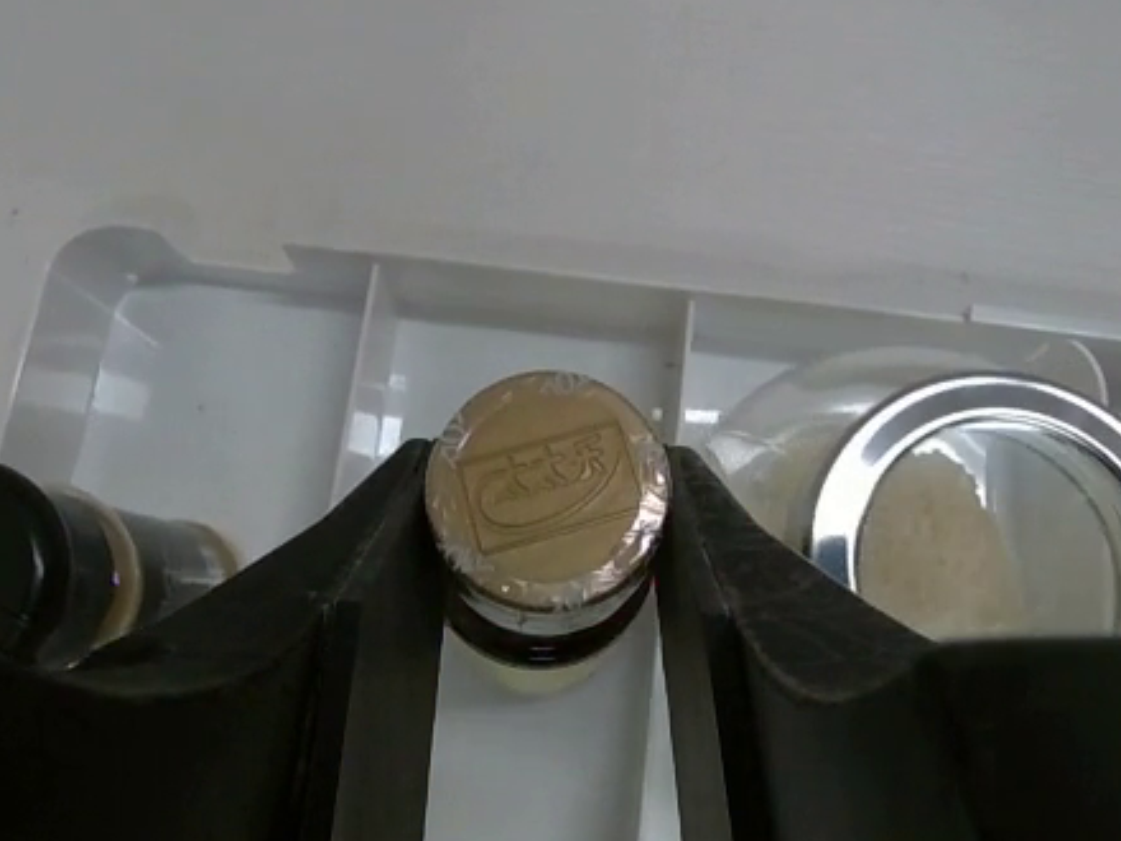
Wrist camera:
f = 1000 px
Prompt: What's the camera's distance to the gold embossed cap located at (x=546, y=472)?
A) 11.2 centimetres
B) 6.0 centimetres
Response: A

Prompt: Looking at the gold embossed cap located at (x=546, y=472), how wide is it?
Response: 2.8 centimetres

